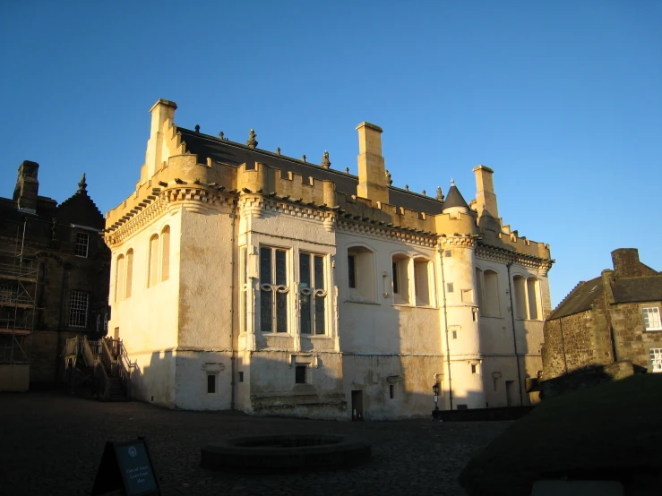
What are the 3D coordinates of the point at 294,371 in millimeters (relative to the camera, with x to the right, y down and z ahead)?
(-1512, 5070, 23625)

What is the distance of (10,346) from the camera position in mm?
30844

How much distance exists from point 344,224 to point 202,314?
28.9 ft

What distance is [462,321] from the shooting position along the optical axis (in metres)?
31.1

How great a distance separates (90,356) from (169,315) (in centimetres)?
706

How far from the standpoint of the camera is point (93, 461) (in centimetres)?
1066

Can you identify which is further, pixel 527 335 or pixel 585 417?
pixel 527 335

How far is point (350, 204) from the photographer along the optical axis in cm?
2838

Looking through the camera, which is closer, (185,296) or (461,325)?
(185,296)

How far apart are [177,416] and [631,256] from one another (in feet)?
96.4

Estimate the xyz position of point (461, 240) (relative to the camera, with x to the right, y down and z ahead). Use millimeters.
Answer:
(7306, -425, 32062)

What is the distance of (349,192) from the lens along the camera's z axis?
32.8m

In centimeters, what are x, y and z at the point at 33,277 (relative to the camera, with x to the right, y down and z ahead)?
(-1689, 165, 3259)

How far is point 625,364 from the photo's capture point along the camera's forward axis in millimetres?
29922

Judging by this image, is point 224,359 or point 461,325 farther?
point 461,325

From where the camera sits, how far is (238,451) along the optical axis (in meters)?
9.70

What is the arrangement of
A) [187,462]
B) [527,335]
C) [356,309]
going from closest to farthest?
[187,462]
[356,309]
[527,335]

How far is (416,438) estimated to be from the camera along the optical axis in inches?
587

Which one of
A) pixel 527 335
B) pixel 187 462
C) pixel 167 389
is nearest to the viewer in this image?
pixel 187 462

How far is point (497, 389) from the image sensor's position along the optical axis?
113ft

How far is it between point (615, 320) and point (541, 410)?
25873 millimetres

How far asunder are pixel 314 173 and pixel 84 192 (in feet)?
52.8

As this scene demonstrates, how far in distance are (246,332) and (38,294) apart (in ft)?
53.5
